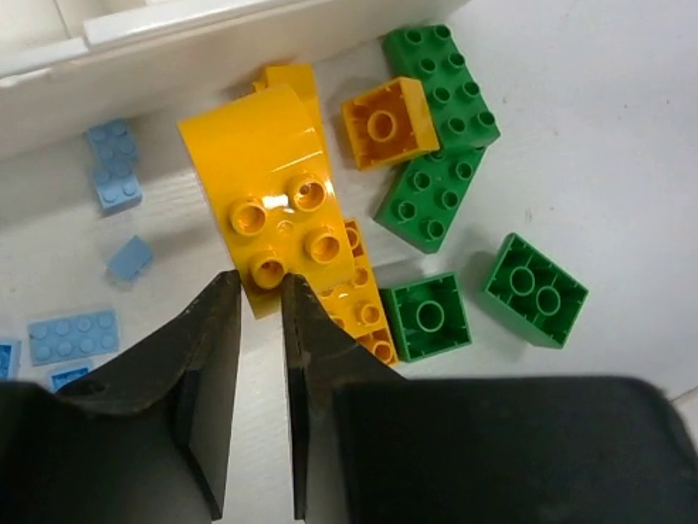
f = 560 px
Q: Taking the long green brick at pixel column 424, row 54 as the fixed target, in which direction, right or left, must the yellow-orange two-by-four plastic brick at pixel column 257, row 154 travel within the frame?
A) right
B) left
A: A)
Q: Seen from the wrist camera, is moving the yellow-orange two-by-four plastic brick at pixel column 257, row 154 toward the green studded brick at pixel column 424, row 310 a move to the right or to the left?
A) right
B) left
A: A)
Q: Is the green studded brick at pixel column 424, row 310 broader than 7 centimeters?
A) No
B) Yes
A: A)
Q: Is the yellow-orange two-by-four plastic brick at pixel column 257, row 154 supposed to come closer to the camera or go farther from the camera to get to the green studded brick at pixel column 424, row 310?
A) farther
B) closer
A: A)
